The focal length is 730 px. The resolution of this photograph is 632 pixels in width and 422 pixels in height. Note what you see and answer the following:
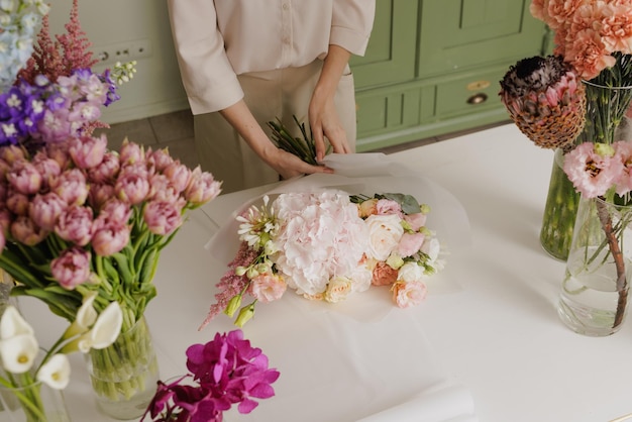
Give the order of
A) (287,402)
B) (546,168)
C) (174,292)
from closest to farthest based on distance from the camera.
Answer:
(287,402)
(174,292)
(546,168)

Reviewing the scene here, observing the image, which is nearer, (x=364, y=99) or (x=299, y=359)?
(x=299, y=359)

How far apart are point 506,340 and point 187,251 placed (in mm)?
593

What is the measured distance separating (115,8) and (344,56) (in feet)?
5.47

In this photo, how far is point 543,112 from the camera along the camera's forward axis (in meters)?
1.01

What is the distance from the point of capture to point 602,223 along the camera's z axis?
43.8 inches

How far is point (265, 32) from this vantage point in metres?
1.70

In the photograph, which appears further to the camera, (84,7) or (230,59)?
(84,7)

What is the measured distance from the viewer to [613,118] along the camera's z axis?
1.13 m

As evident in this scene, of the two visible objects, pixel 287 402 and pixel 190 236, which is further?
pixel 190 236

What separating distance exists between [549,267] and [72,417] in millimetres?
839

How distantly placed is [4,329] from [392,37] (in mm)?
2435

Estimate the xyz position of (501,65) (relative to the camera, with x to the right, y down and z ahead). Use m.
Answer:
(0.80, -0.63, 3.17)

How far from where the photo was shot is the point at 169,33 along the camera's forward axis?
3.22 m

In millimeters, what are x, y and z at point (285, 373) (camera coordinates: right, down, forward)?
(-47, 249, 1124)

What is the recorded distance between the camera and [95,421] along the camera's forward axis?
1.05 meters

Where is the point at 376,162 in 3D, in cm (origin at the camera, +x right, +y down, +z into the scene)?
(11, -9, 134)

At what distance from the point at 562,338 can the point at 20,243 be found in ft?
2.72

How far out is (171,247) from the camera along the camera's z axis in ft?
4.51

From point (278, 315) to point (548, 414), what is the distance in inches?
17.6

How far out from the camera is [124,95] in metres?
3.34

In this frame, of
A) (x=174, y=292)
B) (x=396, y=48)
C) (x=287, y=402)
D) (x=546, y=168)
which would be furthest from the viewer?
(x=396, y=48)

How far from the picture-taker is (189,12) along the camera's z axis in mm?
1560
